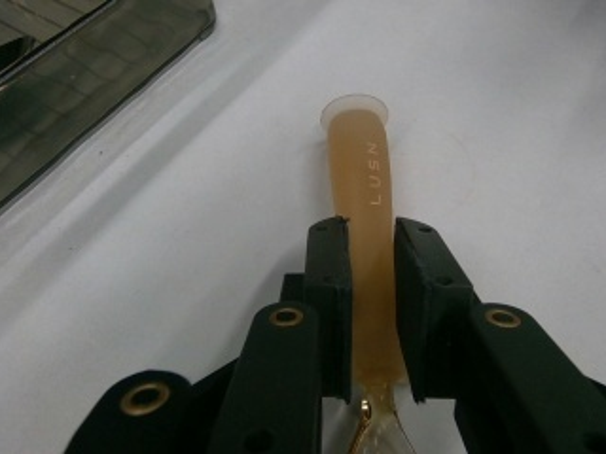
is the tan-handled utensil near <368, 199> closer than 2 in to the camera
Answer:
no
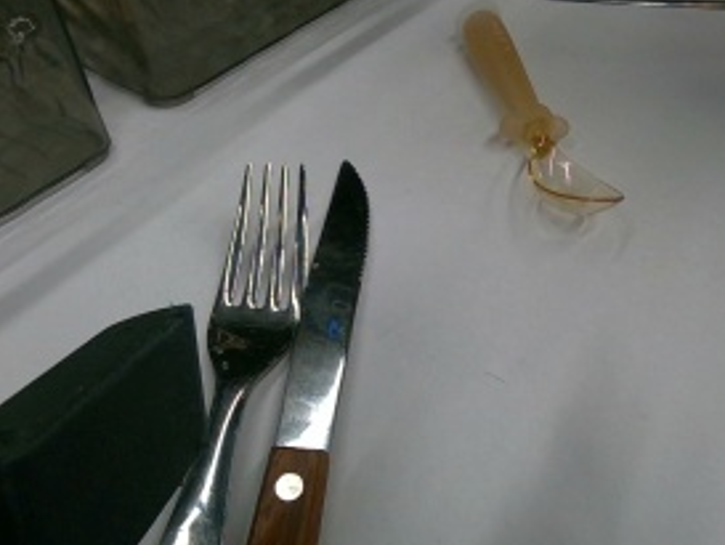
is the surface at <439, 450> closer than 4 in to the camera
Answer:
no
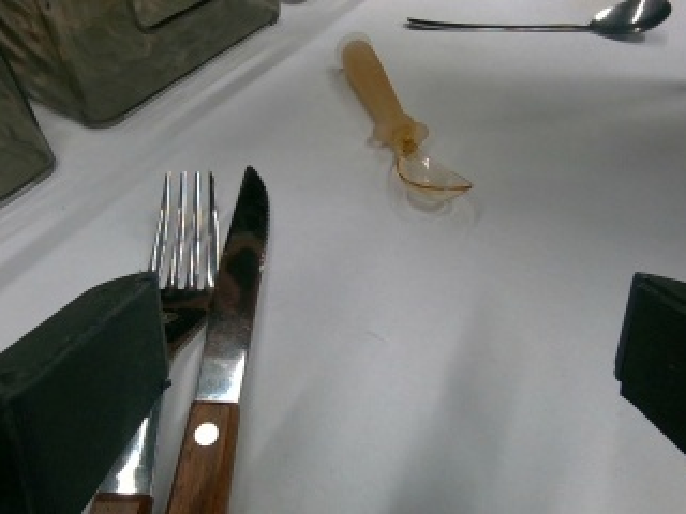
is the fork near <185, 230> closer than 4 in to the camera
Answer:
no
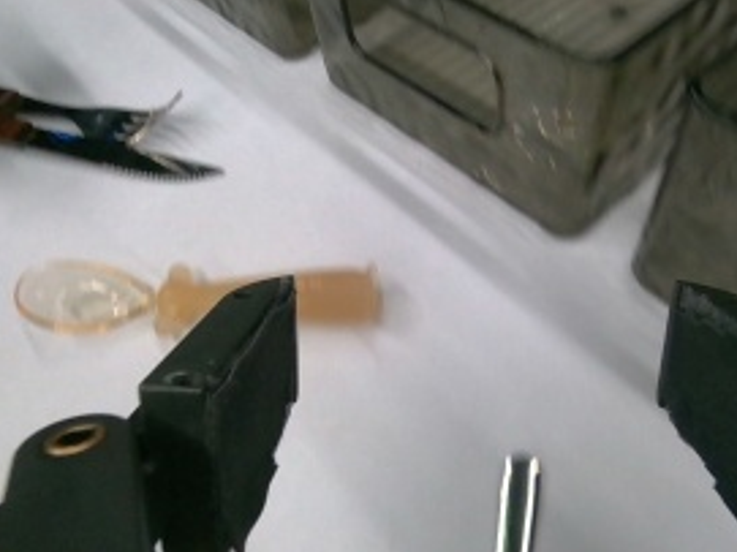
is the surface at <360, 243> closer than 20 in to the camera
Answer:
yes
